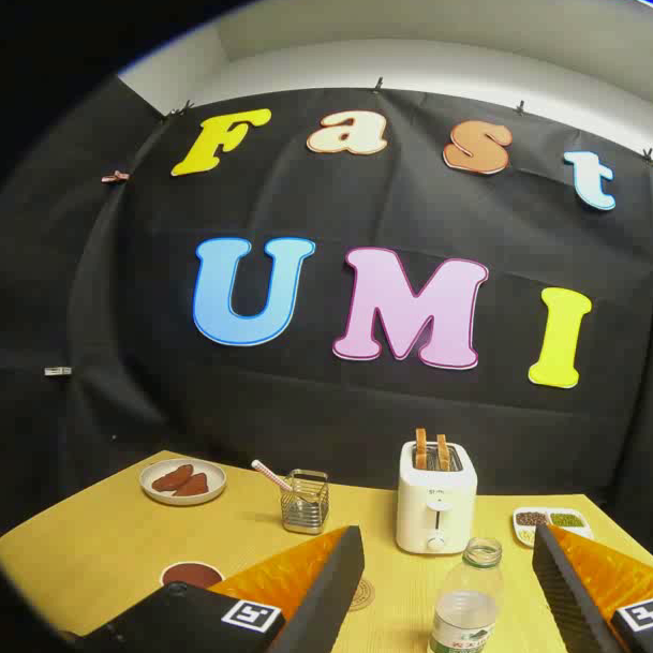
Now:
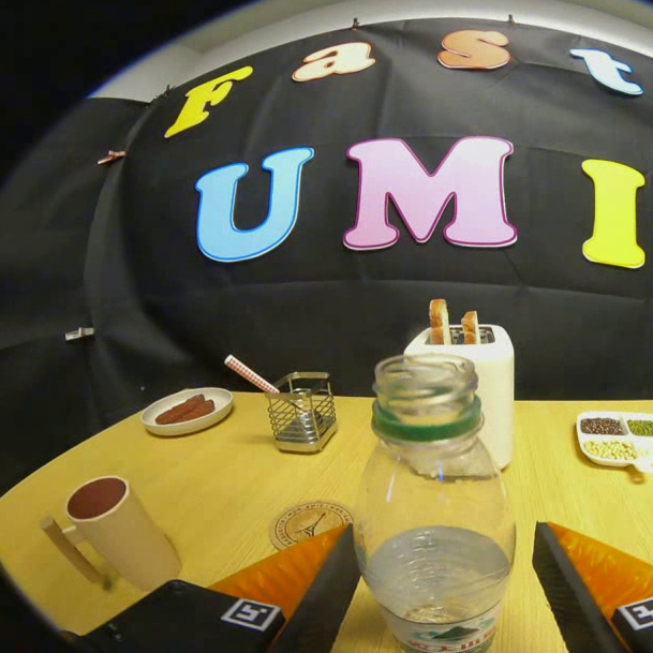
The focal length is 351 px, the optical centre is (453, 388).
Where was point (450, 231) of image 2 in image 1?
[424, 352]
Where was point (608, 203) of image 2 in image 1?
[556, 329]
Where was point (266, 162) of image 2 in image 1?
[269, 246]
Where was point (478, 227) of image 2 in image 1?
[448, 351]
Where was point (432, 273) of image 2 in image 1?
[404, 387]
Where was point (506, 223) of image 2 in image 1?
[471, 349]
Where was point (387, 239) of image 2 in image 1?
[371, 353]
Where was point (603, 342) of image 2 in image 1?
[534, 447]
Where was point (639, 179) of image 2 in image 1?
[587, 305]
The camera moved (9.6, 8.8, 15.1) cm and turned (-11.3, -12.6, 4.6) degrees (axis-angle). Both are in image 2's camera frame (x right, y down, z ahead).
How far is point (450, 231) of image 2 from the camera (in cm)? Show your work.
Match in image 1: (424, 352)
Lens distortion: too large to triangulate
Depth ≈ 59.8 cm
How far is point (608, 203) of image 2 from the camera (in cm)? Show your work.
Match in image 1: (556, 329)
Lens distortion: too large to triangulate
Depth ≈ 57.5 cm
